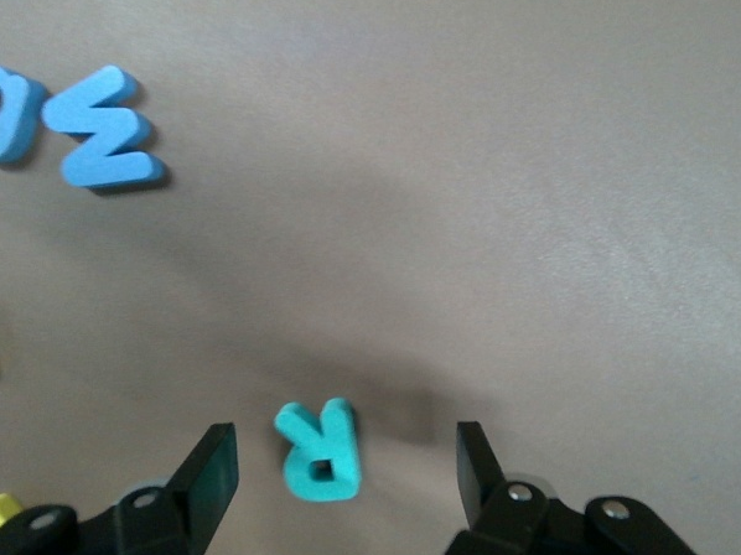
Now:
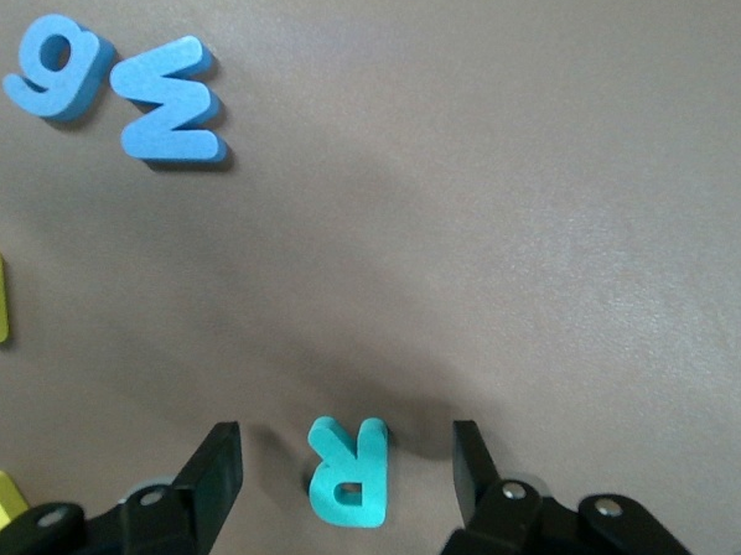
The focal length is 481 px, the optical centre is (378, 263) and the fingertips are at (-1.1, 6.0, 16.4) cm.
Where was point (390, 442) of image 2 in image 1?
[356, 418]
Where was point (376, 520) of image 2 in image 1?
[349, 493]
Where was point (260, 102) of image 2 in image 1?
[189, 117]
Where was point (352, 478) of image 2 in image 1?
[322, 456]
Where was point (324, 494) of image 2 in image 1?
[297, 474]
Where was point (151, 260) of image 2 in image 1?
[110, 280]
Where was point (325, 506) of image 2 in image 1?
[298, 484]
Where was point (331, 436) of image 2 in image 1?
[297, 419]
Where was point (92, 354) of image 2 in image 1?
[70, 374]
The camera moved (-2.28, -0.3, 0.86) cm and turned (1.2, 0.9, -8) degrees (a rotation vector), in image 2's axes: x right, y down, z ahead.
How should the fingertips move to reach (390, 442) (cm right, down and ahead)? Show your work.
In image 1: (356, 418)
Lens distortion: small
Without the rotation = (356, 418) rotated by (-1.2, -0.9, 8) degrees = (326, 424)
Shift in x = 326 - 390 = -64 px
Pixels from centre = 326 - 378 = -52 px
Depth = (focal length * move right - pixels from centre * move ahead) / shift = (481 * (-2.28) - (-52) * 0.86) / (-64) = (-1096.68 - (-44.72)) / (-64) = -1051.96 / (-64) = 16.4 cm
Right of the camera = (x - centre x) * depth / focal length = (390 - 378) * 16.4 / 481 = 0.4 cm
Down from the camera = (y - centre y) * depth / focal length = (442 - 263) * 16.4 / 481 = 6.1 cm
Offset = (right, down, depth) - fingertips = (0.4, 6.1, 16.4) - (-1.1, 6.0, 16.4) = (1.5, 0.1, 0.0) cm
Would closing now pinch that exact spot? yes
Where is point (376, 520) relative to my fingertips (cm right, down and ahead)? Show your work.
In image 1: (349, 493)
Lens distortion: small
Without the rotation = (349, 493) rotated by (-1.2, -0.9, 8) degrees = (308, 499)
Shift in x = 308 - 376 = -68 px
Pixels from centre = 308 - 378 = -70 px
Depth = (focal length * move right - pixels from centre * move ahead) / shift = (481 * (-2.28) - (-70) * 0.86) / (-68) = (-1096.68 - (-60.2)) / (-68) = -1036.48 / (-68) = 15.2 cm
Right of the camera = (x - centre x) * depth / focal length = (376 - 378) * 15.2 / 481 = -0.1 cm
Down from the camera = (y - centre y) * depth / focal length = (520 - 263) * 15.2 / 481 = 8.1 cm
Offset = (right, down, depth) - fingertips = (-0.1, 8.1, 15.2) - (-1.1, 6.0, 16.4) = (1.0, 2.1, -1.2) cm
Would closing now pinch that exact spot? no
